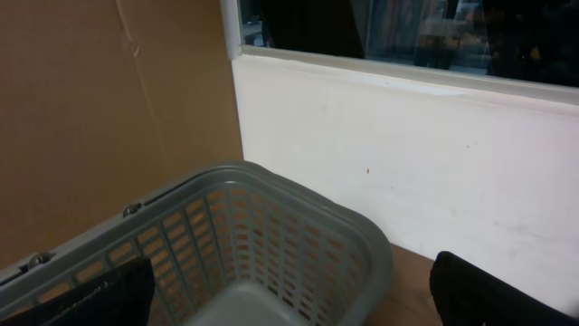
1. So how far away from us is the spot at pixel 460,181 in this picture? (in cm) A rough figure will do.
~52 centimetres
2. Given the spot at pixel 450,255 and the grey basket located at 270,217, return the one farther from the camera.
The grey basket located at 270,217
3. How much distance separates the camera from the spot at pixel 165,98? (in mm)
~554 millimetres
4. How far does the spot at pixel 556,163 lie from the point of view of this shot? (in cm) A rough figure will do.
~43 centimetres
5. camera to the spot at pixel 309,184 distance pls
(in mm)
~739 millimetres
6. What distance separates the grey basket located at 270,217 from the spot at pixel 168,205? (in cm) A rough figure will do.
~14 centimetres
